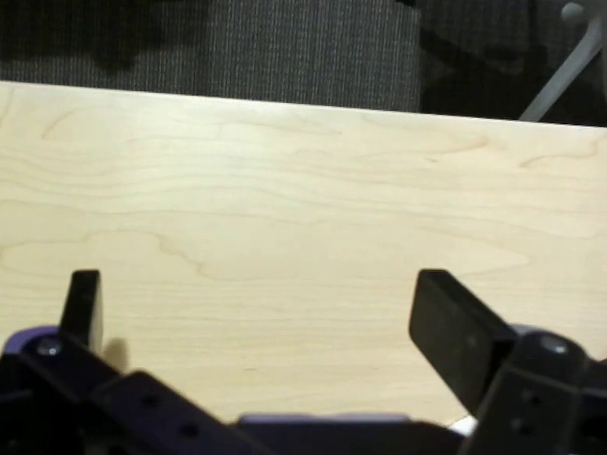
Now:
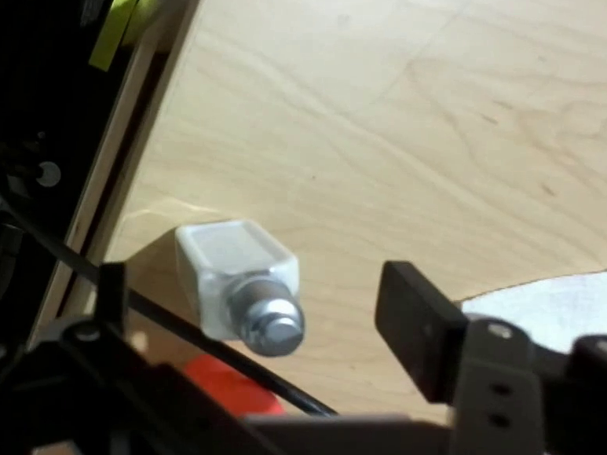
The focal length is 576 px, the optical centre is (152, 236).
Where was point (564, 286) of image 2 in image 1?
out of view
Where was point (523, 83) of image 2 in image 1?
hidden
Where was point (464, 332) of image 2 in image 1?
on the gripper
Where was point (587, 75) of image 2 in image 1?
hidden
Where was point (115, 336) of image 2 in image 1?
on the gripper
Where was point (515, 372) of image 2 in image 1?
on the gripper
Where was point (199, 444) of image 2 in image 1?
on the gripper
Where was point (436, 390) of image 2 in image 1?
on the gripper
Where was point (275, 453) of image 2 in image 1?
on the gripper
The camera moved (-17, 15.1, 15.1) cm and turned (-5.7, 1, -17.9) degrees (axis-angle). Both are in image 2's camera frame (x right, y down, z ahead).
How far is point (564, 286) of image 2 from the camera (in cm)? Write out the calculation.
Same point in image 1: out of view, so can't triangulate
Depth by eye ~ 24.7 cm
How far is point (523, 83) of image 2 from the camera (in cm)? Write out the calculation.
Same point in image 1: hidden, so can't triangulate
Depth by eye ~ 22.2 cm
